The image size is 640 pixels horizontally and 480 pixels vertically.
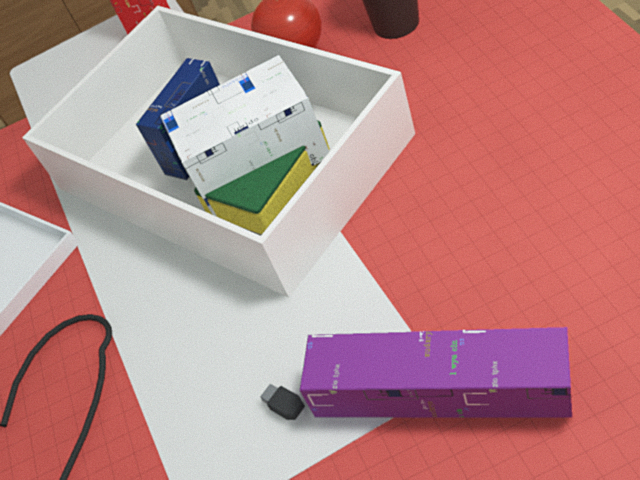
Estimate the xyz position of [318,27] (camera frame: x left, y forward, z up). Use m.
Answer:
(0.002, 0.869, 0.215)

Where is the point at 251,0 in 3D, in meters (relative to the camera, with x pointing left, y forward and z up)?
(0.184, 2.307, 0.643)

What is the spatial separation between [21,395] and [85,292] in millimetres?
106

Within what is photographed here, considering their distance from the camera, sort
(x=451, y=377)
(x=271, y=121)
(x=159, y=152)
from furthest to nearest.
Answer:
(x=159, y=152)
(x=271, y=121)
(x=451, y=377)

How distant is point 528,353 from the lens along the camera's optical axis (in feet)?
1.887

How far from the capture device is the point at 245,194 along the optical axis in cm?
73.9

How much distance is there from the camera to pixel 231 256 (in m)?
0.717

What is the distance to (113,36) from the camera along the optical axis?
1.009 metres

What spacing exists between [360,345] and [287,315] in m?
0.104

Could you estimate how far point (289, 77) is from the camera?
74.8cm

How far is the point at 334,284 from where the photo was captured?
0.707 metres

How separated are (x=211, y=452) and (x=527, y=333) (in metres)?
0.248

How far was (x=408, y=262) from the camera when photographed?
703mm

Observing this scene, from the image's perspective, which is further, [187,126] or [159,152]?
[159,152]

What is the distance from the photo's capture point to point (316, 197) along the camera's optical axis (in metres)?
0.692

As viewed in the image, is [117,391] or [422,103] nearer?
[117,391]

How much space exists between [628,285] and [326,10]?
0.468m
